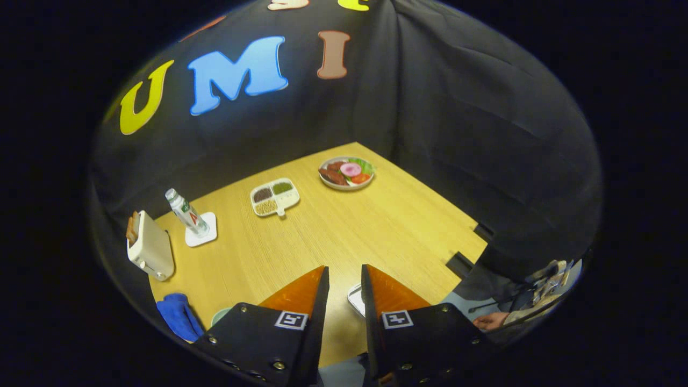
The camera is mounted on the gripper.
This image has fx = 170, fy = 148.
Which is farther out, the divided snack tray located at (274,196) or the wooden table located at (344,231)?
divided snack tray
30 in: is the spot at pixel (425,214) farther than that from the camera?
no
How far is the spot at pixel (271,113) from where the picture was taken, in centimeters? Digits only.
50.7
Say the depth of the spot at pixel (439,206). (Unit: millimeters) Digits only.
535
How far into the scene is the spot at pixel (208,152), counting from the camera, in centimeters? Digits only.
44.4
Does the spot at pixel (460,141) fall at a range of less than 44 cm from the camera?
no
